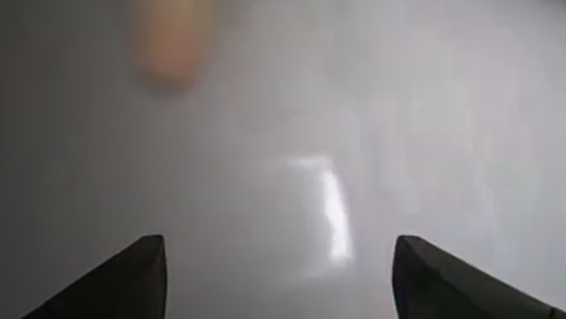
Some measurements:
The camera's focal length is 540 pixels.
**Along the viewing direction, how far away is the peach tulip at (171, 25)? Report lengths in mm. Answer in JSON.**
{"estimate_mm": 223}

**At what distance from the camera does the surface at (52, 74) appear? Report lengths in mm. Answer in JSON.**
{"estimate_mm": 236}

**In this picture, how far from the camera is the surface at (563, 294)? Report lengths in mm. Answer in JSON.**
{"estimate_mm": 240}

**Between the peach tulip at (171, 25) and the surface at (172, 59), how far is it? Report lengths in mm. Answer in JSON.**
{"estimate_mm": 14}

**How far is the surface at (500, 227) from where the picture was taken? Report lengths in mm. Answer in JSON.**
{"estimate_mm": 244}

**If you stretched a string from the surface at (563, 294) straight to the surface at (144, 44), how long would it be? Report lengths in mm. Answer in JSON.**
{"estimate_mm": 206}

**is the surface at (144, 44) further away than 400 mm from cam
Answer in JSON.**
{"estimate": false}

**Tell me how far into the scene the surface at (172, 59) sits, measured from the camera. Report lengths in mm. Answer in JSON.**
{"estimate_mm": 228}

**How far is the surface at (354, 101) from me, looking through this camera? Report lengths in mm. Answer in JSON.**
{"estimate_mm": 251}

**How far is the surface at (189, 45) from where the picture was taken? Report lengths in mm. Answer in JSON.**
{"estimate_mm": 236}

